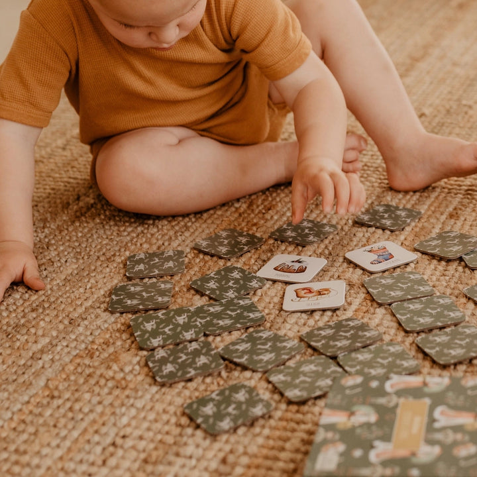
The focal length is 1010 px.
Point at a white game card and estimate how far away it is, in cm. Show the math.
Position in the image: (381, 256)
Edges: (346, 258), (416, 255)
Span in the image = sqrt((416 - 346)^2 + (258 - 255)^2) = 70 px
Physical span ≈ 5.9 cm
Distance from the camera = focal length * physical span / span in the image = 1010 * 5.9 / 70 = 85.1 cm
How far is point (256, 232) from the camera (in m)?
0.93
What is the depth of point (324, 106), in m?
0.90
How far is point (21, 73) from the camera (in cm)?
89.0
